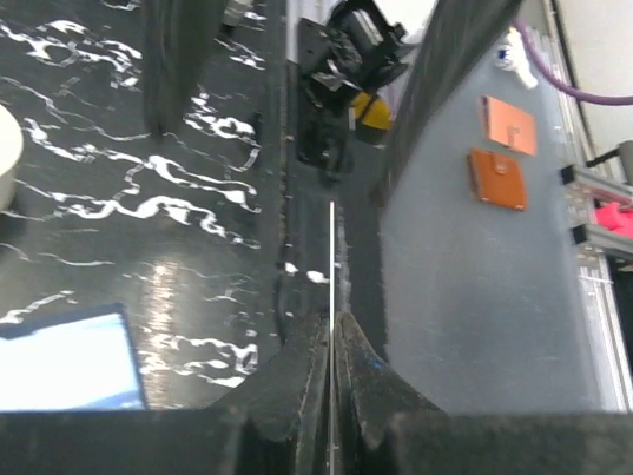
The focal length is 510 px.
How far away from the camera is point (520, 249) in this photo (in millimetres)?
717

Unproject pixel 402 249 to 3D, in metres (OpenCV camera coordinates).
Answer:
(0.102, 0.014, 0.599)

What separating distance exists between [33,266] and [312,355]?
0.36 m

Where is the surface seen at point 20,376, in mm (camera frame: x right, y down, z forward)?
(-207, 98, 359)

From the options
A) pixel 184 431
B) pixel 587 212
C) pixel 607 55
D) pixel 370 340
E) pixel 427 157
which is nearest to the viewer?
pixel 184 431

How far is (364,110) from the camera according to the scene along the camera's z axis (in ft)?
2.04

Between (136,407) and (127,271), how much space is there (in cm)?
11.1

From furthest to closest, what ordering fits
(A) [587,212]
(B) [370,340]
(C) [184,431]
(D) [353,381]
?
1. (A) [587,212]
2. (B) [370,340]
3. (D) [353,381]
4. (C) [184,431]

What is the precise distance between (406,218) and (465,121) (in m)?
0.22

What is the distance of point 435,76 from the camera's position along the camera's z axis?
0.10 metres

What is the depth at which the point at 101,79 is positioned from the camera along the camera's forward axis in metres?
0.48

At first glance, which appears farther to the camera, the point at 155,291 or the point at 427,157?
the point at 427,157

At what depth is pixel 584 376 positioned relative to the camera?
27.50 inches

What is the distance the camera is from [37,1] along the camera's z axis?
473 mm

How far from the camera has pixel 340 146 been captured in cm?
59.6

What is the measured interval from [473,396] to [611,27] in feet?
8.66

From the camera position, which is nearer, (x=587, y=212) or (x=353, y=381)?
(x=353, y=381)

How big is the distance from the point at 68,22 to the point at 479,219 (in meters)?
0.53

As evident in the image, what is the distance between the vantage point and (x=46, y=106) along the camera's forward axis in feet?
1.46

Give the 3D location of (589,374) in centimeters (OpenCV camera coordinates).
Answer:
(39.5, 19.7, 70.8)

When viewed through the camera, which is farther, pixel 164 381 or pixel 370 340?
pixel 370 340

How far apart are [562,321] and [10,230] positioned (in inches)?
26.88

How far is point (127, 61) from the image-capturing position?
50.0 cm
